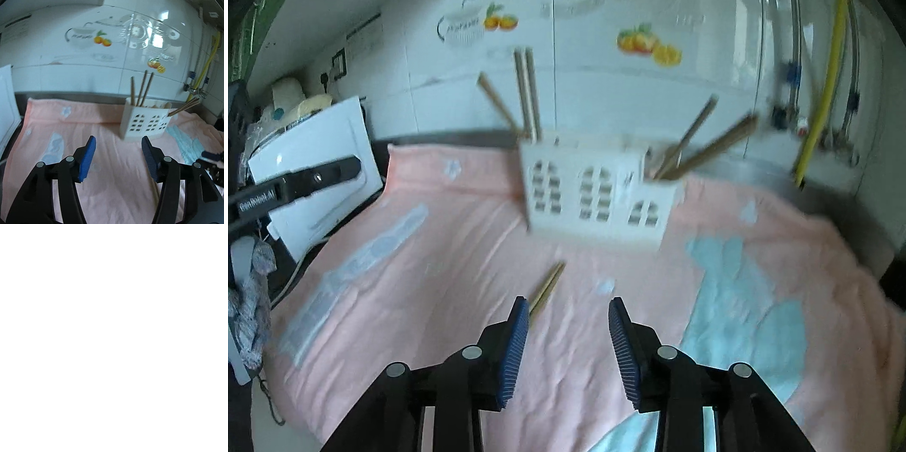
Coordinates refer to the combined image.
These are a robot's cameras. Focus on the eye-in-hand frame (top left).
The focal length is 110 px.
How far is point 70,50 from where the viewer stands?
12.22 inches

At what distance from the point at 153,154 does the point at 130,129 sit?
26.8 cm

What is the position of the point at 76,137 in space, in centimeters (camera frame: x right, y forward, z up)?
(-12.2, 34.7, -8.8)

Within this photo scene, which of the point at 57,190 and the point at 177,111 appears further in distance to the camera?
the point at 177,111

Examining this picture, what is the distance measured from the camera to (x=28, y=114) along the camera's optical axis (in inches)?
12.95

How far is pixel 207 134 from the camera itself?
416 mm

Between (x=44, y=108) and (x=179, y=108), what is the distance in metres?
0.515

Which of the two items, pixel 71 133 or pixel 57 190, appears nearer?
pixel 57 190

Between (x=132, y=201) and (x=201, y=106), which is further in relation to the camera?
(x=201, y=106)

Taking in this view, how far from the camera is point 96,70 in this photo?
37.3 cm

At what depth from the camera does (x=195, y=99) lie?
11.66 inches

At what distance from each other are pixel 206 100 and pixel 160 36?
581 millimetres

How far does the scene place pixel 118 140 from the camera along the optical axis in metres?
0.368

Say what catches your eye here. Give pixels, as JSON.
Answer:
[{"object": "yellow hose", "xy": [206, 67]}]

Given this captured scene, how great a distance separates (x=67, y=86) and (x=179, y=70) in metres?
0.526

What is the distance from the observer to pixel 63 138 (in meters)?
0.330

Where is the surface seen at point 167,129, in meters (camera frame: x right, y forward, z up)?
(0.273, 0.468, -0.086)

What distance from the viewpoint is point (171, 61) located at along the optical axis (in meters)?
0.392
